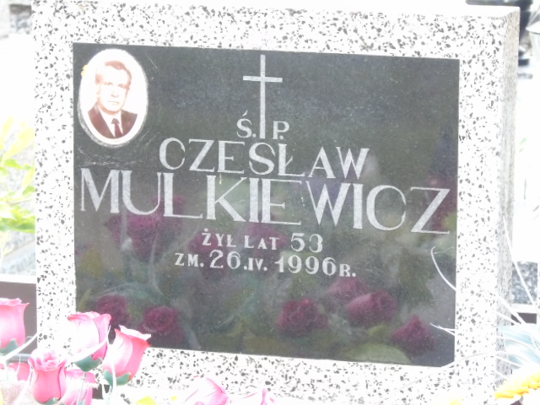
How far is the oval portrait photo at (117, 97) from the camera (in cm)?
361.4
